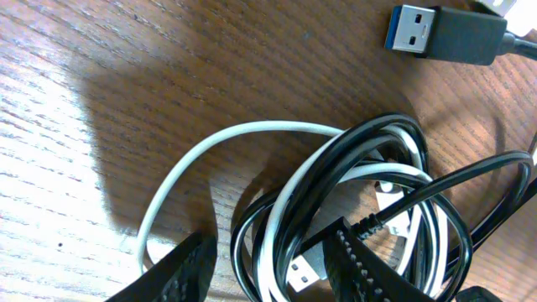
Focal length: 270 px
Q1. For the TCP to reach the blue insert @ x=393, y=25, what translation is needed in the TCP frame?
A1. 4 centimeters to the right, 7 centimeters up, 2 centimeters forward

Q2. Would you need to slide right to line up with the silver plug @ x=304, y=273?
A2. yes

